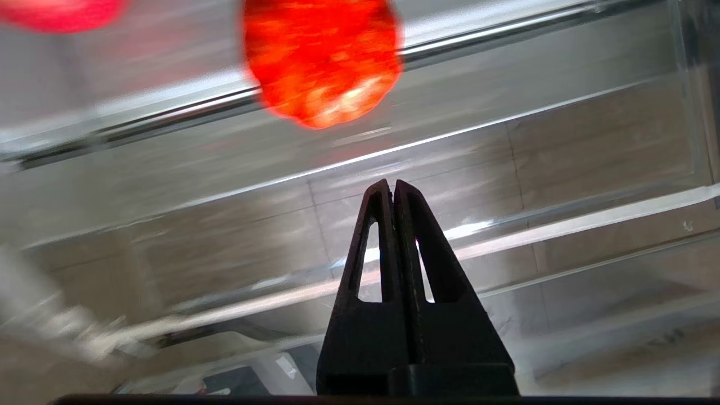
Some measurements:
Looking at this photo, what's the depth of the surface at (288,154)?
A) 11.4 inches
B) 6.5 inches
A)

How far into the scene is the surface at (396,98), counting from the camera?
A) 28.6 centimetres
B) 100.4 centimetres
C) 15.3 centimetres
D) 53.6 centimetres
A)

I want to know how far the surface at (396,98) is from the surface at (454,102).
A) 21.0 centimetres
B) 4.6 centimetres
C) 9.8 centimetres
B)

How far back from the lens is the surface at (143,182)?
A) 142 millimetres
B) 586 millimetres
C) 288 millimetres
C)

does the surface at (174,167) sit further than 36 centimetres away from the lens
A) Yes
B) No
B)

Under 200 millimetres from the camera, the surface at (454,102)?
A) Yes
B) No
B)

